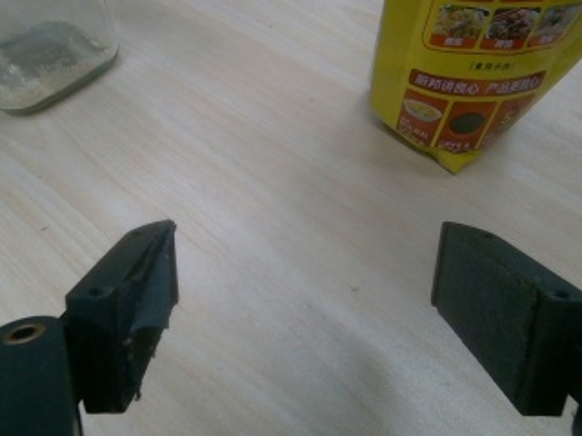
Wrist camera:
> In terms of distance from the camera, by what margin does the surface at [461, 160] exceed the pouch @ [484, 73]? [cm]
3.4 centimetres
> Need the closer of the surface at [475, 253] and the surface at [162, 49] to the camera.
the surface at [475, 253]
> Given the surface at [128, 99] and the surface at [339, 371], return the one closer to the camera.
the surface at [339, 371]
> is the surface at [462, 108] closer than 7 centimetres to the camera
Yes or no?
no
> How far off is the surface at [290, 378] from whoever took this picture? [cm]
12.7 centimetres
